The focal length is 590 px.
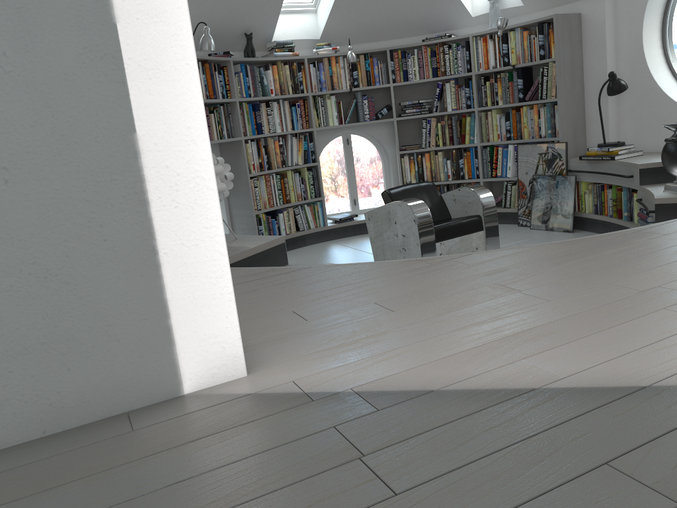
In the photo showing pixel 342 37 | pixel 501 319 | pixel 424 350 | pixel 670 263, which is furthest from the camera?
pixel 342 37

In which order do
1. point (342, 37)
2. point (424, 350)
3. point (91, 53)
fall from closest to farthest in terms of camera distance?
point (91, 53), point (424, 350), point (342, 37)

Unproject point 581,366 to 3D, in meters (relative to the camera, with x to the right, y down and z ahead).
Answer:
(0.55, 0.29, 1.32)

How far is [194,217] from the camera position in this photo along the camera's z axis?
1386 millimetres

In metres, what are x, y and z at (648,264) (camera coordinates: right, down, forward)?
(1.06, 0.10, 2.01)

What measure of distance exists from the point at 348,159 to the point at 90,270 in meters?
5.93

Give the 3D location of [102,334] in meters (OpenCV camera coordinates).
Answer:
(-0.53, 0.22, 1.33)

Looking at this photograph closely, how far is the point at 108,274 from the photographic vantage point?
1317mm

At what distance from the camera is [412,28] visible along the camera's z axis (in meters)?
6.62

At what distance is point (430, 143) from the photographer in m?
6.66

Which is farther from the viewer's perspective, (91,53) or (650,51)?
(650,51)

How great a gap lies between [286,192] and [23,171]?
5.18 m

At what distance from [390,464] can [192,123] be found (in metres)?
0.85

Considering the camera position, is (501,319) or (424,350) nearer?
(424,350)

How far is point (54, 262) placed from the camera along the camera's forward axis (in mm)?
1266

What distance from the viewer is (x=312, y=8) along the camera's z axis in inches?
255

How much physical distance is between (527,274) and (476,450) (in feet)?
3.70

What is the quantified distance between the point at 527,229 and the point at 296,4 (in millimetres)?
3452

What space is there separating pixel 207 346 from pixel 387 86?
18.2 ft

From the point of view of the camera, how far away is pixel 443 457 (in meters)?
1.04

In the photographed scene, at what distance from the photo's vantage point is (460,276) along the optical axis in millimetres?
2138

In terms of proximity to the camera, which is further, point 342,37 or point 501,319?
point 342,37

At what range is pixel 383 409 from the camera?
4.06ft
